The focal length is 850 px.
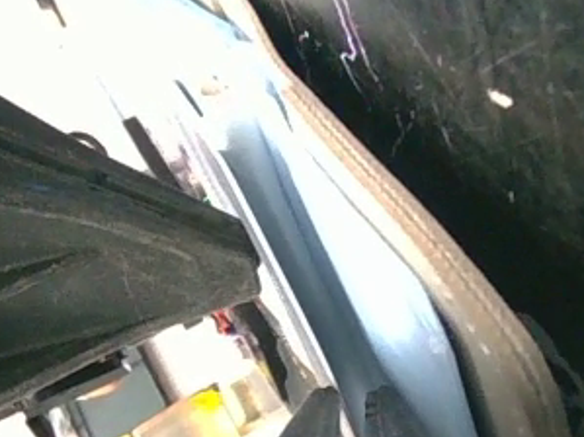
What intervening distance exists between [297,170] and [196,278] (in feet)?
0.204

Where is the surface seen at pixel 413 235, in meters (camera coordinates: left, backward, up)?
(-0.013, -0.091, -0.002)

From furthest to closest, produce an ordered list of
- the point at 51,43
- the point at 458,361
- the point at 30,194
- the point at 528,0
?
the point at 51,43 → the point at 30,194 → the point at 458,361 → the point at 528,0

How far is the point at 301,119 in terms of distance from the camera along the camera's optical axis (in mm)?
111

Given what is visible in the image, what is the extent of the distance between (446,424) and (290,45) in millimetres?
60

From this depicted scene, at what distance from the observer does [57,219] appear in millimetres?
163

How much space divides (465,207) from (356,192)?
1.3 centimetres

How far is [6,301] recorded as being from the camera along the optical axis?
0.565 feet

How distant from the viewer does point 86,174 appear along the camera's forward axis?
6.61 inches

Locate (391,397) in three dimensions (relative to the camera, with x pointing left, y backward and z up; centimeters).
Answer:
(-1.5, -12.8, -2.8)

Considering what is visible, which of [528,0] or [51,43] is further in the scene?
[51,43]

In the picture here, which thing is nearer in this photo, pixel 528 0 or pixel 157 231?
pixel 528 0

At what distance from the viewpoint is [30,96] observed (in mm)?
761

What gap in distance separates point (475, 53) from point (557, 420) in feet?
0.121

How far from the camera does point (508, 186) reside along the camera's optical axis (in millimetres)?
81

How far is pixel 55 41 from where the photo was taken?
0.733 m

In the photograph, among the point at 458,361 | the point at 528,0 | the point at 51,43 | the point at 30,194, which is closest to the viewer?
the point at 528,0

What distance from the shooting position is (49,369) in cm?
17.7

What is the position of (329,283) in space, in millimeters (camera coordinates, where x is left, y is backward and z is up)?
(-6, -137, -11)

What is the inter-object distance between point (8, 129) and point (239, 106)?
49 mm

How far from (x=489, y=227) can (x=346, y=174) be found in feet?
0.063

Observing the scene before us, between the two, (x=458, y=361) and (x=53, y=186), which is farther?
(x=53, y=186)

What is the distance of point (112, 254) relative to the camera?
171 mm
